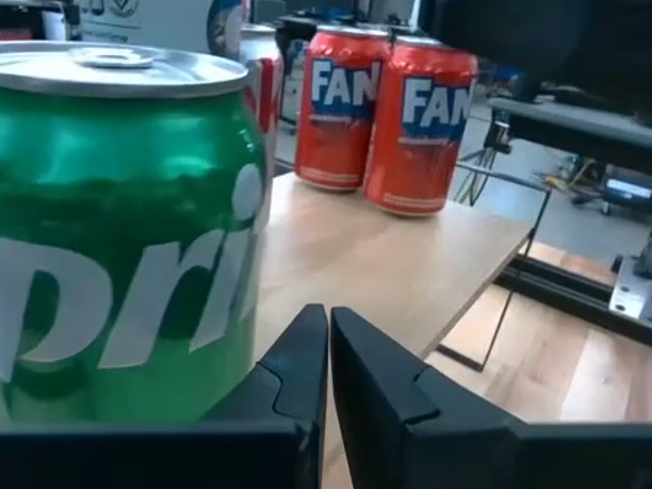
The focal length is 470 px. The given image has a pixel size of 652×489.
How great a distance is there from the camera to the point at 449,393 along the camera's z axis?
0.218 feet

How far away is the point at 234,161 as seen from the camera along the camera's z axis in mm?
85

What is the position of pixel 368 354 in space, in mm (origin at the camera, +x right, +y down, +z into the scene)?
(7, 18, 80)

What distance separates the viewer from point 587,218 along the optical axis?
310.2 centimetres

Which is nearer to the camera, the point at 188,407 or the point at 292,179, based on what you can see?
the point at 188,407

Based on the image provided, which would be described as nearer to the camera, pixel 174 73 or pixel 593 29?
pixel 174 73

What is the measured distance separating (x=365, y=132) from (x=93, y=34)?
0.779 feet

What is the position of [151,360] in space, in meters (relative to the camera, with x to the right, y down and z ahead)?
(-0.033, 0.022, 0.086)

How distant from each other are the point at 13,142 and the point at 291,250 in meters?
0.226

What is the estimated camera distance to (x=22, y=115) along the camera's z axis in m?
0.068

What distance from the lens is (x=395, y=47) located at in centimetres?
32.3

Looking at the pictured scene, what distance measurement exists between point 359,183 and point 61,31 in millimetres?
3142

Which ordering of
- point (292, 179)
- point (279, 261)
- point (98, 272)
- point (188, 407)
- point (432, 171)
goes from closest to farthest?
point (98, 272)
point (188, 407)
point (279, 261)
point (432, 171)
point (292, 179)

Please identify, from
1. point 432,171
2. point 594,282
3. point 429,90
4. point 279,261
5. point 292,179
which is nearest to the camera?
point 279,261

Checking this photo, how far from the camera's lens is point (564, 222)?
298.0 centimetres

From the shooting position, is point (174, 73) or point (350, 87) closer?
point (174, 73)

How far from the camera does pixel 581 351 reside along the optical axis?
0.494m

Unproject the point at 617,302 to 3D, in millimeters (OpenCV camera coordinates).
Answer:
(322, 65, 547)

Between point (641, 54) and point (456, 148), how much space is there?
0.232m

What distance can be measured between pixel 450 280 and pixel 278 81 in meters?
0.152

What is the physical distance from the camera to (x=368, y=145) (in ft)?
1.205

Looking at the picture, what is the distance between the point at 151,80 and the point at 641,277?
26.78 inches

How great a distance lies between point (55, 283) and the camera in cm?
7.4
